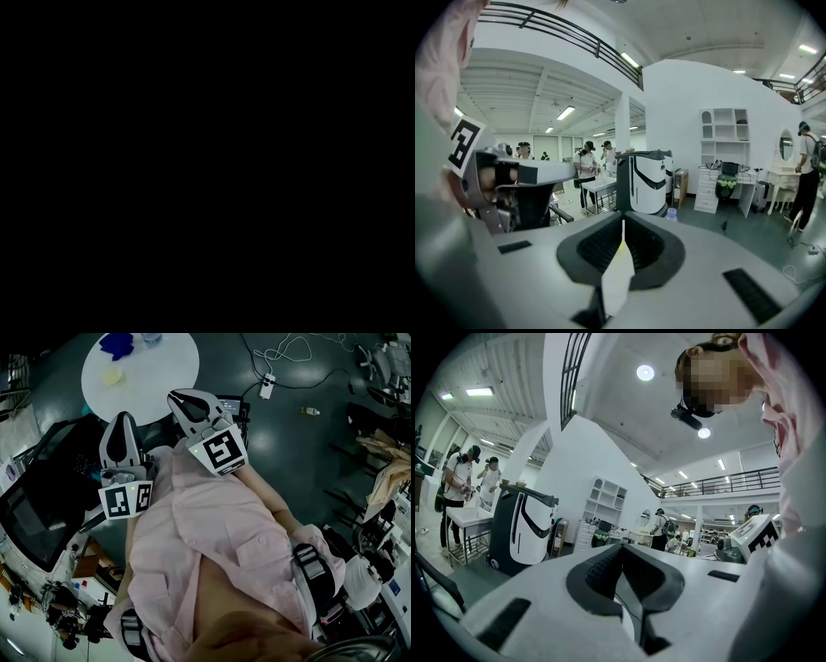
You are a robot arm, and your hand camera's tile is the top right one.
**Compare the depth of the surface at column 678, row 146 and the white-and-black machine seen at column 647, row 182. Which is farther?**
Out of the surface at column 678, row 146 and the white-and-black machine seen at column 647, row 182, the one further from the camera is the surface at column 678, row 146.

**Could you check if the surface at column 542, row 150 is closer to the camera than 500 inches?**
yep

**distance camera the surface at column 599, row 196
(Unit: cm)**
In camera coordinates, the surface at column 599, row 196 has a depth of 166.5 centimeters.

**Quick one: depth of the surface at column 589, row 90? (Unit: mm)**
Measured from the camera, the surface at column 589, row 90 is 2059 millimeters away.

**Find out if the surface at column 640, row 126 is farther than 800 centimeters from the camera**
nope

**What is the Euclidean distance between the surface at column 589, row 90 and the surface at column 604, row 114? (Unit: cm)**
Measured point to point, the surface at column 589, row 90 and the surface at column 604, row 114 are 153.7 centimeters apart.

